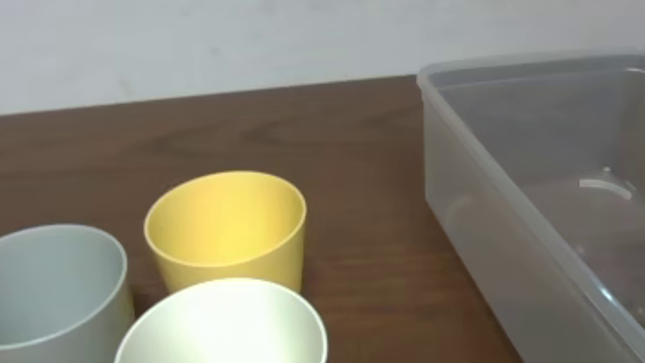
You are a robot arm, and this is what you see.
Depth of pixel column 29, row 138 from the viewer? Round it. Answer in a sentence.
The distance between the lens and pixel column 29, row 138 is 0.53 m.
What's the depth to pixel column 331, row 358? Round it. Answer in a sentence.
Seen from the camera, pixel column 331, row 358 lies at a depth of 0.31 m.
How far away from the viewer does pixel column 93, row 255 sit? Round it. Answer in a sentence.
Pixel column 93, row 255 lies at roughly 0.27 m from the camera.
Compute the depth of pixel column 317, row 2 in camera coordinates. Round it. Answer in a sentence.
From the look of it, pixel column 317, row 2 is 0.57 m from the camera.
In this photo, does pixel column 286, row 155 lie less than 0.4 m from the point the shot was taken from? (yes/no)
no
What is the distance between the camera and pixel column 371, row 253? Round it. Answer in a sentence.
In camera coordinates, pixel column 371, row 253 has a depth of 0.39 m.
